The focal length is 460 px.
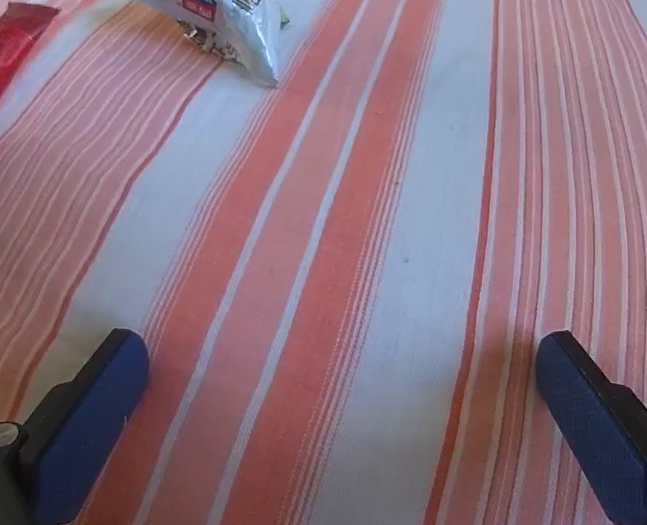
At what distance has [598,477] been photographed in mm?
72

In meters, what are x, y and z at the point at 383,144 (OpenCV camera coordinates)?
(0.020, -0.039, 0.147)

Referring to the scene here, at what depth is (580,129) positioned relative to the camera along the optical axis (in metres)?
0.144

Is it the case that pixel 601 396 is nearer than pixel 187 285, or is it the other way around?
pixel 601 396

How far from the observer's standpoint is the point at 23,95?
174 mm

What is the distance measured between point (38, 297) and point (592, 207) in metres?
0.177

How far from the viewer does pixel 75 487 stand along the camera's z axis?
0.232 ft

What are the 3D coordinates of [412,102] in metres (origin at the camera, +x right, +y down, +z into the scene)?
(0.032, -0.057, 0.156)

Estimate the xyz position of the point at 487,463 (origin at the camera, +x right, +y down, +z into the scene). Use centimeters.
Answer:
(3.8, 4.9, 9.7)

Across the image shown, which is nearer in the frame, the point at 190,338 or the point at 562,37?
the point at 190,338

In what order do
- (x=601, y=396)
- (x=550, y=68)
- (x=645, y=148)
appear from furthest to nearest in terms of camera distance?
(x=550, y=68), (x=645, y=148), (x=601, y=396)

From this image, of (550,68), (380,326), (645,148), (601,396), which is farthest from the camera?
(550,68)

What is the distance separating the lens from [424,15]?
18.5 centimetres

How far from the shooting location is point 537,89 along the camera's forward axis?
0.156m

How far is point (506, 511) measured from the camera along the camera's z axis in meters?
0.091

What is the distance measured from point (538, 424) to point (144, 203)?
0.431 feet

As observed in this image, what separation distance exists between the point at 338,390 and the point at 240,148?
3.38 inches

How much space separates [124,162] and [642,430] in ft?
0.546

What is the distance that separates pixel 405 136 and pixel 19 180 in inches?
5.74

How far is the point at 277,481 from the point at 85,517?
0.052 meters

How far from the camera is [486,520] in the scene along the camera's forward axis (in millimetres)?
90

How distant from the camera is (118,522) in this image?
0.093 metres

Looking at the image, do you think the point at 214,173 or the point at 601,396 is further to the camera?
the point at 214,173
